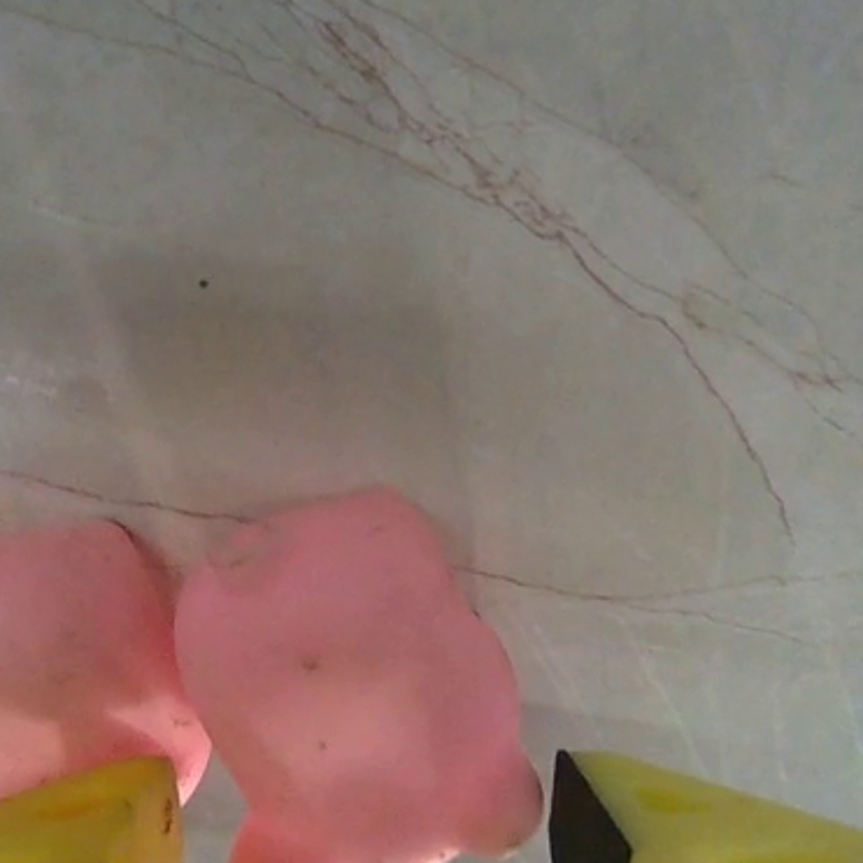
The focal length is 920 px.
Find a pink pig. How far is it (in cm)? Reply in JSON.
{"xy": [352, 689], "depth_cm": 8.9}
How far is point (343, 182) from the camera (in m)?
0.086
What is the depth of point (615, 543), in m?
0.102
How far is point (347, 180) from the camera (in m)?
0.086
